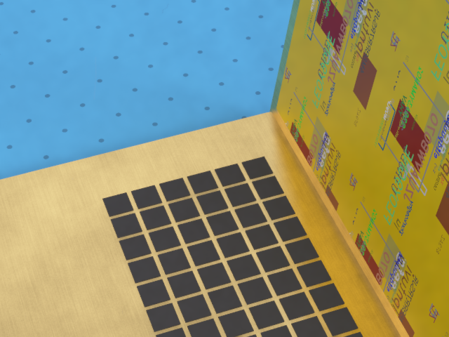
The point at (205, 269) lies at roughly 68.1 centimetres from the camera.
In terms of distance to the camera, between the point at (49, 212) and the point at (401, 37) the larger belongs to the point at (49, 212).
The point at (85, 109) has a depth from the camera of 80.1 centimetres.
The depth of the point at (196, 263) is 68.4 centimetres.
